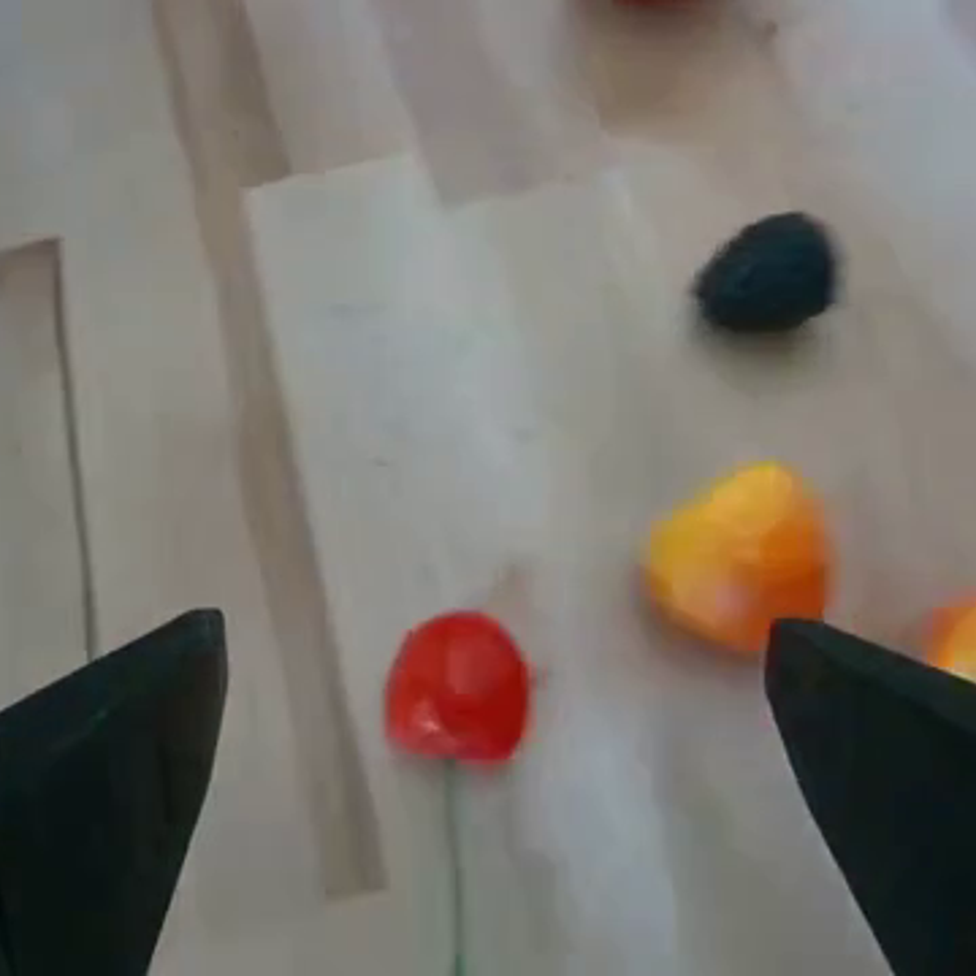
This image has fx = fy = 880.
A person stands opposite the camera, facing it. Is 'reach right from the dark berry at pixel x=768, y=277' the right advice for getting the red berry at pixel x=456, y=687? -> Yes.
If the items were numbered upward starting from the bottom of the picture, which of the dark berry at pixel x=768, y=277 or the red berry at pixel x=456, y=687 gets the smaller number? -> The red berry.
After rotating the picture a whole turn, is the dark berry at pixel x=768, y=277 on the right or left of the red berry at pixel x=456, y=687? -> Right.
